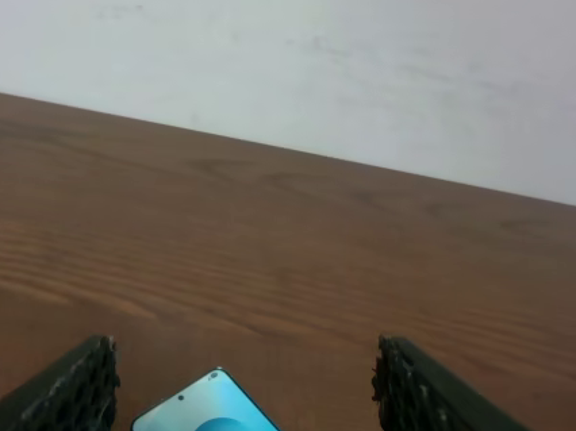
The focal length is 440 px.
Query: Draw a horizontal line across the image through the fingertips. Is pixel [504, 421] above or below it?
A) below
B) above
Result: A
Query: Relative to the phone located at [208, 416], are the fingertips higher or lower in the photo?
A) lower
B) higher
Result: B
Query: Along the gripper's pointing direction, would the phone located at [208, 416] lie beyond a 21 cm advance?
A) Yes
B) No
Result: B
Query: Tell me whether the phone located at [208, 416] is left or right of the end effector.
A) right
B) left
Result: B
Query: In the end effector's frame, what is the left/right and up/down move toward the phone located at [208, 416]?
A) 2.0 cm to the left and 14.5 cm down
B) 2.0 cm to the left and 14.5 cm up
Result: A
